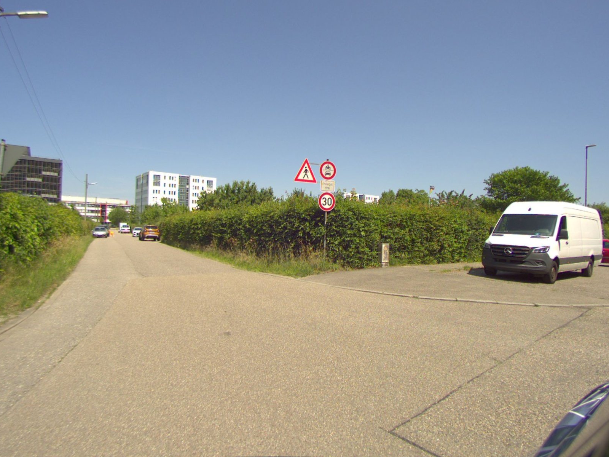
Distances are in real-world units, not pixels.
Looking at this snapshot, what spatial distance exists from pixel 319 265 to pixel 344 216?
1.88m

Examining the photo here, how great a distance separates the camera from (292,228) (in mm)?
12985

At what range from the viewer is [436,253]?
16.3 meters

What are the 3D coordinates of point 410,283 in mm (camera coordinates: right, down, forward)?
(2664, 1333, 9850)

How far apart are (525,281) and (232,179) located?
70.4 feet

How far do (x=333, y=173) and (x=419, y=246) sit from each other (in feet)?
17.5

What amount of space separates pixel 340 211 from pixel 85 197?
1868 inches

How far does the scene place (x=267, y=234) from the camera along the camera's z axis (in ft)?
47.1

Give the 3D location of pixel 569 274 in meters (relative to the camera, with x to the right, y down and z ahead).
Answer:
(9.90, 1.63, 14.93)

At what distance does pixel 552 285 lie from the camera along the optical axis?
36.8ft

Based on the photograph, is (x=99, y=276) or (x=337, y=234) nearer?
(x=99, y=276)

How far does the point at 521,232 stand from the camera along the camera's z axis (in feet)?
41.6

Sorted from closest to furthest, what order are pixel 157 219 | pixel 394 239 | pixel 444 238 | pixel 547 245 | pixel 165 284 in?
pixel 165 284, pixel 547 245, pixel 394 239, pixel 444 238, pixel 157 219

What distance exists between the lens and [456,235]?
1741cm

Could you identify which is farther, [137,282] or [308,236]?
[308,236]

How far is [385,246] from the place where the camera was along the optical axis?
13737mm

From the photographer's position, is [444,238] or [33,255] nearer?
[33,255]

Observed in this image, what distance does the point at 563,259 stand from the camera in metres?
12.5

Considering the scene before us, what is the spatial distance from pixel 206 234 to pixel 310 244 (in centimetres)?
1020

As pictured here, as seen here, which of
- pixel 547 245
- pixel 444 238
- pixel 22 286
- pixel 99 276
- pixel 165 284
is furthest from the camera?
pixel 444 238

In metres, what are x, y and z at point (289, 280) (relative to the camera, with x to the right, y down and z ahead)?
(-0.42, 1.31, 9.95)

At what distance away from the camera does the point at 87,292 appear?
766 cm

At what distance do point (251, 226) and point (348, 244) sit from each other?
15.5ft
